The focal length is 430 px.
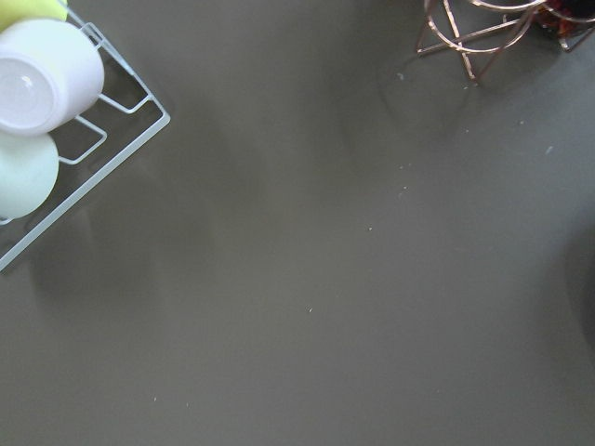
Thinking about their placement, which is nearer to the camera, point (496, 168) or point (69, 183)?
point (496, 168)

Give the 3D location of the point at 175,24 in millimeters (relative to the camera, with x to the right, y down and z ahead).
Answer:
(-123, -202, 433)

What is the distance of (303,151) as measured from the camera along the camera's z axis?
16.09 inches

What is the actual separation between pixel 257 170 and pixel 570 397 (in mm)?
338

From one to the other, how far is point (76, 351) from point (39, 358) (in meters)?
0.04

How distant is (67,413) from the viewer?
0.40 metres

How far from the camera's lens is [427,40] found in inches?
16.18

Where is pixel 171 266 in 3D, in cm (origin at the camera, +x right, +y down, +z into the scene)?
(-11.9, 3.8, 40.7)

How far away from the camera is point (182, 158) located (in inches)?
16.44

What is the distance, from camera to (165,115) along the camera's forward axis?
1.360ft

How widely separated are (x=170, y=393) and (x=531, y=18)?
46.2 cm

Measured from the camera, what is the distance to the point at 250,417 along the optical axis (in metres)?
0.39

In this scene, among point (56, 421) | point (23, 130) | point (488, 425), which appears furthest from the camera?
point (56, 421)

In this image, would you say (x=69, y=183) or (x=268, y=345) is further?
(x=69, y=183)

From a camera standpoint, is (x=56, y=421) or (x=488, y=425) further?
(x=56, y=421)

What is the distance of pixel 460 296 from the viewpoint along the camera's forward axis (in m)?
0.38

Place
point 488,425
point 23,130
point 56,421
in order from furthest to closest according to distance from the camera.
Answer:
point 56,421 > point 488,425 > point 23,130

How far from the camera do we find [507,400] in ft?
1.22

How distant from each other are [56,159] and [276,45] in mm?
225

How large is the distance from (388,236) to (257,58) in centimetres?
21.4

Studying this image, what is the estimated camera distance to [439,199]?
0.39 metres

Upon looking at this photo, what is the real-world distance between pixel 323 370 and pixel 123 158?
0.28 m

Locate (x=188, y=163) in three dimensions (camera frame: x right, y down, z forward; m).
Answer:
(-0.106, -0.059, 0.417)
